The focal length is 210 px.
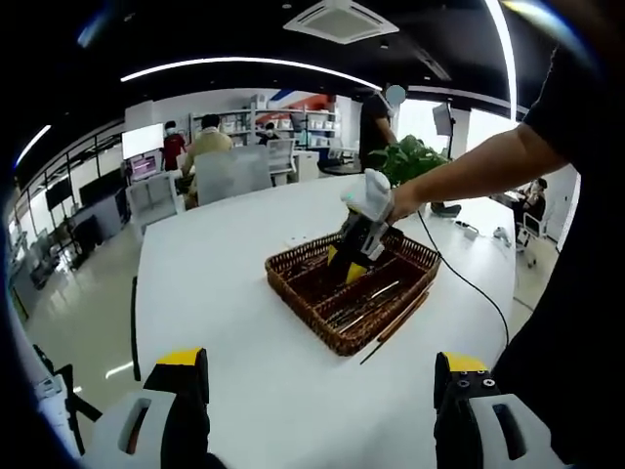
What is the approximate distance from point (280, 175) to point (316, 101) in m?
3.18

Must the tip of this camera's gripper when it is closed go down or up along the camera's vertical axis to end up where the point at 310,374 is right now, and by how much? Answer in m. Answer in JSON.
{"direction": "down", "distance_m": 0.126}

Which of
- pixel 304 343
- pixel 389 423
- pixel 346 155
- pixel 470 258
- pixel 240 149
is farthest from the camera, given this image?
pixel 346 155

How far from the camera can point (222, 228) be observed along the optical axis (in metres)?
0.65

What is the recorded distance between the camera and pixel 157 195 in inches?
51.30

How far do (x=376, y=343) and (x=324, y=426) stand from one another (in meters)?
0.16

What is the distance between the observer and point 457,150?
3.95 m

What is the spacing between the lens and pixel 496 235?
2.300 ft

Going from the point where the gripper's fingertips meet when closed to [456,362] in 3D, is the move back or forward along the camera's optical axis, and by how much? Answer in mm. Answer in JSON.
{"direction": "back", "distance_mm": 47}

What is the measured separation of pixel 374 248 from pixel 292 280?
0.540ft

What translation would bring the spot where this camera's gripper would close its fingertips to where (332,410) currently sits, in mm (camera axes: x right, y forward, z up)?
(14, 92, -159)

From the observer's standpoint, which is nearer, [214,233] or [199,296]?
[199,296]

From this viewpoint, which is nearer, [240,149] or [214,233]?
[214,233]

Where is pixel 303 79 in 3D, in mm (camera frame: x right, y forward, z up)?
(-505, 3666, 4205)

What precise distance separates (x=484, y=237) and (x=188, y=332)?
1.03 meters

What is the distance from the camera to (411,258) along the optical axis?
52.0 cm

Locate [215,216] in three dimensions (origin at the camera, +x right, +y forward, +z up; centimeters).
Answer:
(-43.6, 73.7, 14.7)

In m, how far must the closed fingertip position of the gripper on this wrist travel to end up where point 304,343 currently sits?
0.21

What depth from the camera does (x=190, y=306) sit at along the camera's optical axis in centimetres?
34.0

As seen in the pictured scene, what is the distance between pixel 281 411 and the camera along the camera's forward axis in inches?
8.23

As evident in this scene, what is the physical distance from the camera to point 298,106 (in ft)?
13.97

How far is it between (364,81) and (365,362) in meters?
5.37

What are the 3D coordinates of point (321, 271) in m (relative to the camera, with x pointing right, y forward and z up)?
(-0.005, 0.437, -0.038)

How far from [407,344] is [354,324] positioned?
10.2cm

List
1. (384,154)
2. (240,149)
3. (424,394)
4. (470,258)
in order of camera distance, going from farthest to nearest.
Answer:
(240,149)
(384,154)
(470,258)
(424,394)

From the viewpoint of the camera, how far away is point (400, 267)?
452mm

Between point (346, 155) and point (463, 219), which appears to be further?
point (346, 155)
